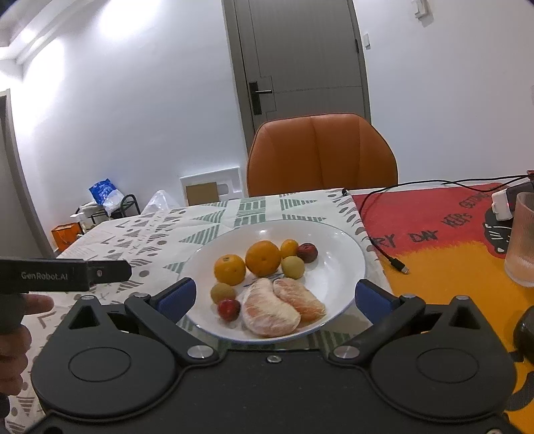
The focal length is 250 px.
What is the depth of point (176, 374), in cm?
4.6
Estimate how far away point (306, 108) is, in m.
1.56
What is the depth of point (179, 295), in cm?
11.0
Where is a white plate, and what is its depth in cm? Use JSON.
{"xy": [332, 277], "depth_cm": 26.8}
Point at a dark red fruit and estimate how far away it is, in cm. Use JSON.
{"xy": [229, 309], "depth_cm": 23.2}
